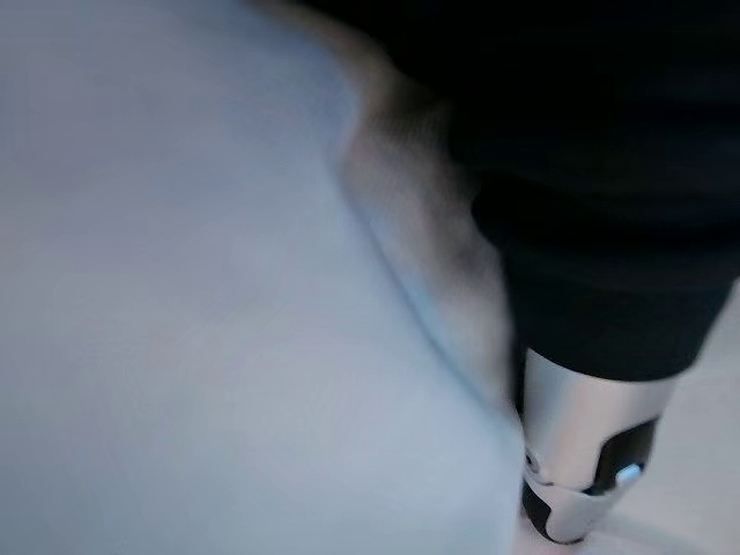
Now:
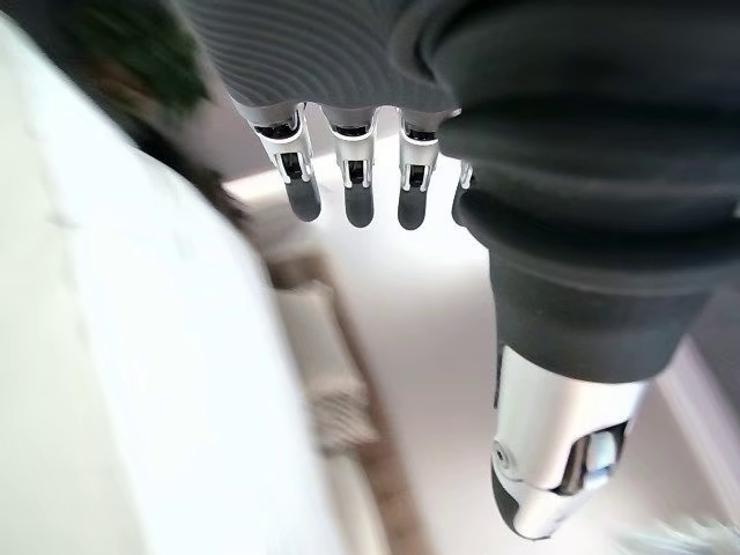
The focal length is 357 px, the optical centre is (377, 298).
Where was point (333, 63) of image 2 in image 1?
moved
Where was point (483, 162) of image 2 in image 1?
on the gripper
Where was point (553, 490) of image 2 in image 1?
moved
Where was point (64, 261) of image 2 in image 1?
out of view
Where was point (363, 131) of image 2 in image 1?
moved
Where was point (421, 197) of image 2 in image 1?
moved
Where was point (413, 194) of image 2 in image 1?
moved
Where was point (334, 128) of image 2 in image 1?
moved
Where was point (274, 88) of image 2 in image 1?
moved
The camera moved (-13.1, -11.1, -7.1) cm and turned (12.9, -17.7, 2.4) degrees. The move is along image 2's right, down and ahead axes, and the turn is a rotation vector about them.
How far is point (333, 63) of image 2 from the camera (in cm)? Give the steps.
In image 1: it moved, so can't triangulate
Estimated depth ≈ 7.1 cm
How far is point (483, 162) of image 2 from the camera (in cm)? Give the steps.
In image 1: it moves with the camera, so can't triangulate
Estimated depth ≈ 6.1 cm
